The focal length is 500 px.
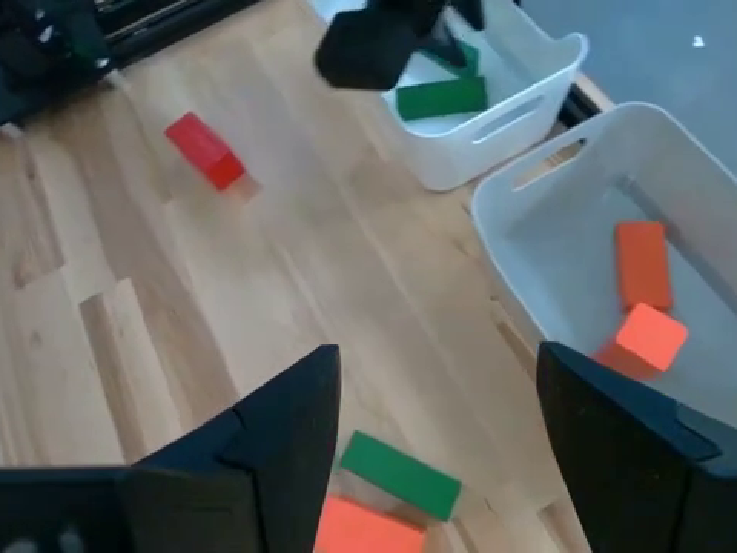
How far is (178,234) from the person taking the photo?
41.5cm

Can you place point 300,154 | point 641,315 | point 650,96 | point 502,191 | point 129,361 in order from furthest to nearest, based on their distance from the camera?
point 650,96 → point 300,154 → point 129,361 → point 502,191 → point 641,315

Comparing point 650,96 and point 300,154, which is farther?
point 650,96

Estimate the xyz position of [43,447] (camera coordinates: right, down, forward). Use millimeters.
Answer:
(-230, 121, 362)

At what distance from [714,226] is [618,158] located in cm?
7.7

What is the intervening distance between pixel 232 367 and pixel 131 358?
81 mm

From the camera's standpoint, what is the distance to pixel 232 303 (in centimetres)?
38.3

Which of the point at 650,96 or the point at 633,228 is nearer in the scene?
the point at 633,228

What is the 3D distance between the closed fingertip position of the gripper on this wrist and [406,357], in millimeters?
240

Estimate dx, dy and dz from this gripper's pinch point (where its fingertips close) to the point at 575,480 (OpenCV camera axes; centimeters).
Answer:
(2.0, 1.7, -2.2)

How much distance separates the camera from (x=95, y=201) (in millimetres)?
442

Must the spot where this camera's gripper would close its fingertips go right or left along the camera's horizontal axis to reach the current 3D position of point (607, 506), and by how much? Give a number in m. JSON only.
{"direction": "right", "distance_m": 0.021}

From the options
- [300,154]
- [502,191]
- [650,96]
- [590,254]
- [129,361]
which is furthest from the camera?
[650,96]

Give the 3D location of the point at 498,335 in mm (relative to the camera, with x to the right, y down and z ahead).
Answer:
(90, 41, 341)

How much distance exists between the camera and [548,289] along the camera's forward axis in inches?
13.56

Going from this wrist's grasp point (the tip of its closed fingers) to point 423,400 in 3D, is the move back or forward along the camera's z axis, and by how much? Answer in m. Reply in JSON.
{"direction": "forward", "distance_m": 0.224}

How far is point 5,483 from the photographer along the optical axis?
3.7 cm

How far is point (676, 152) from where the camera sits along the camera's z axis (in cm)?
29.7

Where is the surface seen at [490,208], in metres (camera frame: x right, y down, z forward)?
(0.079, -0.044, 0.316)

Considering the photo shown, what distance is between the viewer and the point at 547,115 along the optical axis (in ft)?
1.19

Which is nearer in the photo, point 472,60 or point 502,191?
point 502,191

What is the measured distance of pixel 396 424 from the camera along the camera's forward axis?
329mm

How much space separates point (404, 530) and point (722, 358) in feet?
0.75

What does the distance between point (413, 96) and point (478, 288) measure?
0.573 ft

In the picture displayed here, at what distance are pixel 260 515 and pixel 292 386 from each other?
0.03 meters

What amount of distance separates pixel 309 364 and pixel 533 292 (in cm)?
28.2

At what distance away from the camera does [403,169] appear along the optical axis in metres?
0.41
